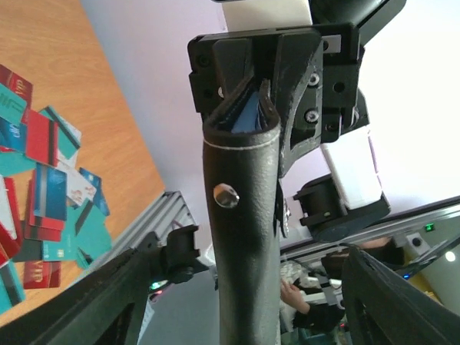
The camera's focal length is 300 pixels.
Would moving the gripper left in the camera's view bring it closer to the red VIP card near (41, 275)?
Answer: yes
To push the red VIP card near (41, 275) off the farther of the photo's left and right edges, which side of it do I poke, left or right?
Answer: left
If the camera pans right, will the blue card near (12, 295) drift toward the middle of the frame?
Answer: no
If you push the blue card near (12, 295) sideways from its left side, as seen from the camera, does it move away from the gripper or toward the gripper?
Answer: toward the gripper
